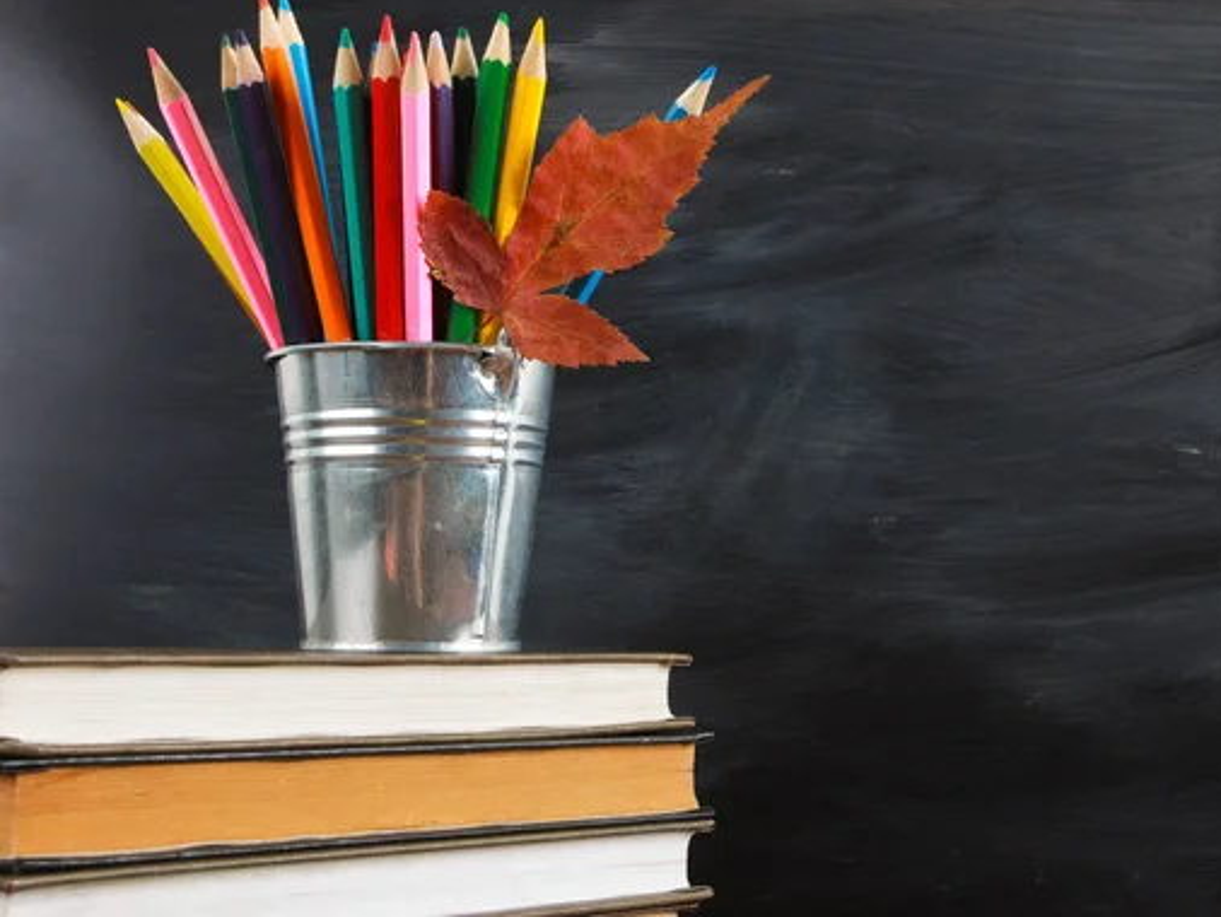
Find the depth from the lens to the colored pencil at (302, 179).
approximately 72.7 centimeters
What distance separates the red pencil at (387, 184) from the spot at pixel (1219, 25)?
approximately 29.1 centimeters
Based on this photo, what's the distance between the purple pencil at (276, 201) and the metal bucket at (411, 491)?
approximately 8.9 centimeters
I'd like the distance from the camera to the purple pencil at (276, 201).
approximately 73.1 centimeters
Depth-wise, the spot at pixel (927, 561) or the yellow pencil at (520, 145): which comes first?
the yellow pencil at (520, 145)
